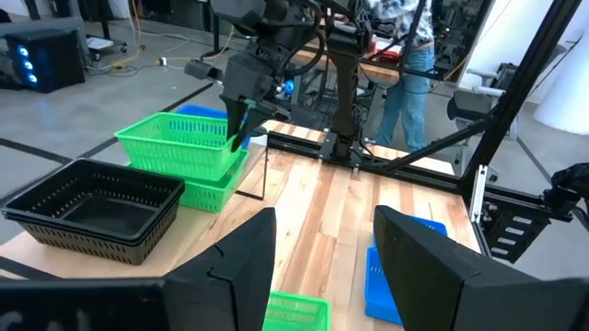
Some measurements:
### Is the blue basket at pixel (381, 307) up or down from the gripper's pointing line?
Down

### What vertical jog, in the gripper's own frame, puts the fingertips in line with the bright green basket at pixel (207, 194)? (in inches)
Down by 4.7in

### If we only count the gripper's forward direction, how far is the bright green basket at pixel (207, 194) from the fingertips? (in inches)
11.0in

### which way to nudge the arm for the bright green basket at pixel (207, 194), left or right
Left

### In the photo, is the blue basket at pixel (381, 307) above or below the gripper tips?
Below

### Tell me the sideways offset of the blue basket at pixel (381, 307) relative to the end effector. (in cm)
Right by 12.3cm

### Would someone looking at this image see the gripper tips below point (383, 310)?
No

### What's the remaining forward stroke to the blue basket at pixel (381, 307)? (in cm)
27.2cm

